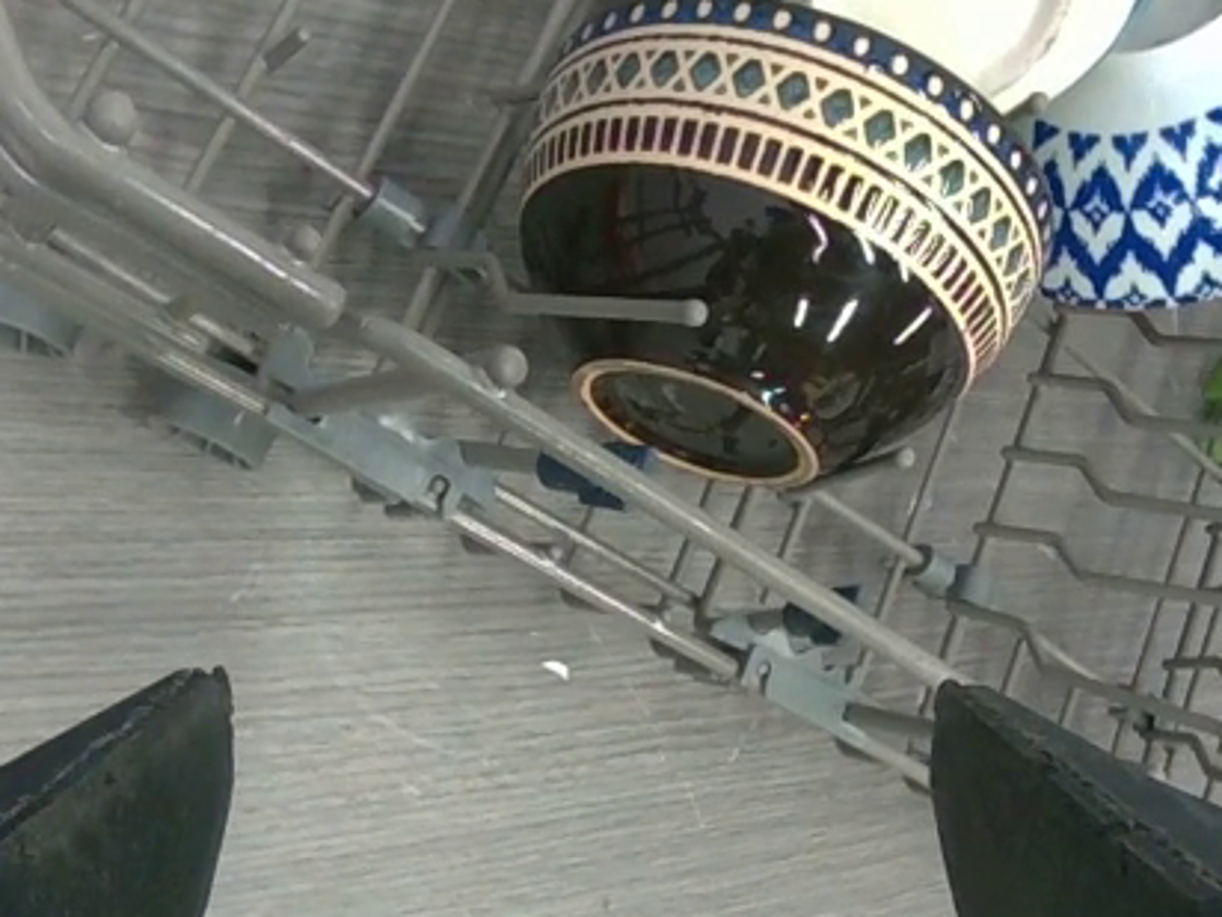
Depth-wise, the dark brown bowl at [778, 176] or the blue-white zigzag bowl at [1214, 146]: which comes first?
the dark brown bowl

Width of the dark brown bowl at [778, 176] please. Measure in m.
around 0.099 m

